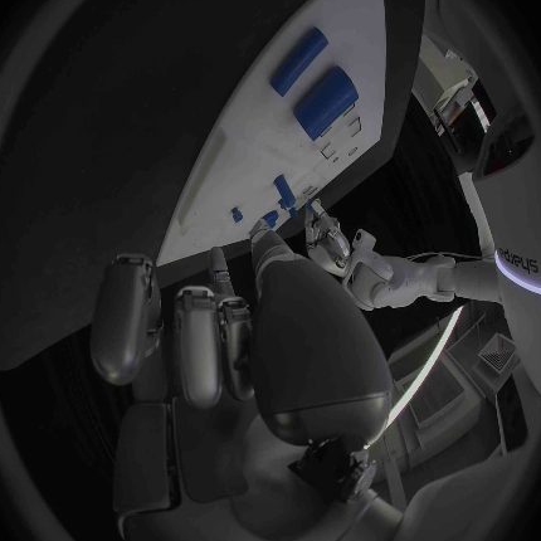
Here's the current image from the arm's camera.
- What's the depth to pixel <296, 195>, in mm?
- 348mm.
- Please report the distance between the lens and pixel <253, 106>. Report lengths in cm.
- 12.1cm.
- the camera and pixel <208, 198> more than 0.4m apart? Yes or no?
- No.
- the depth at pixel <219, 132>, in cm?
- 12.1cm.
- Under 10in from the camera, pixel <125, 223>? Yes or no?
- Yes.
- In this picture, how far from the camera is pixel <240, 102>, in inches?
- 4.4in.
